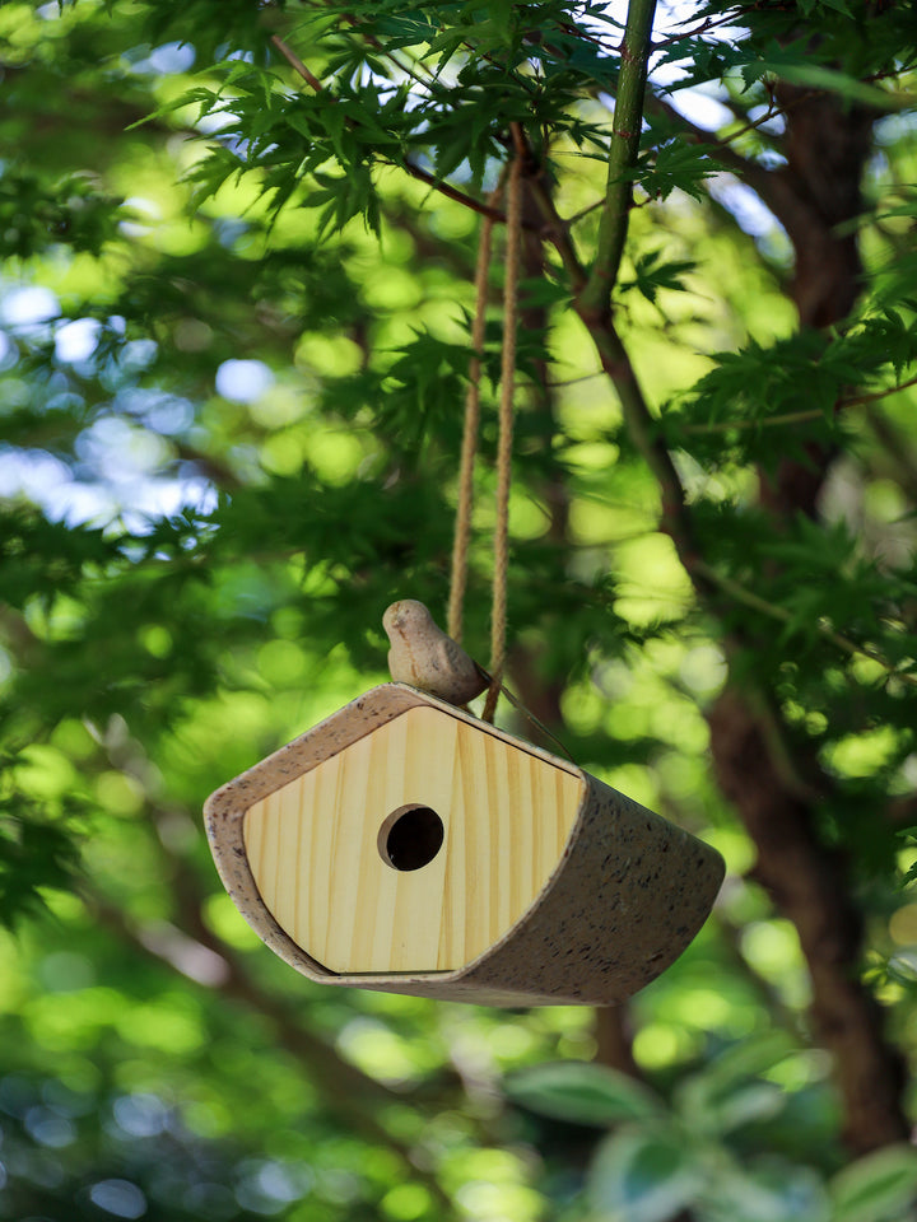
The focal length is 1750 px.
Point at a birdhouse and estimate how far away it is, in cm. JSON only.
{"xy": [454, 863], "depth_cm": 82.8}
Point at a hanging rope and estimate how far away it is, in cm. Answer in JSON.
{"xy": [504, 439], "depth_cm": 89.1}
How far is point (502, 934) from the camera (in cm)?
79.6
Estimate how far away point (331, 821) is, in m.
0.868
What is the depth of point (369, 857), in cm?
85.6
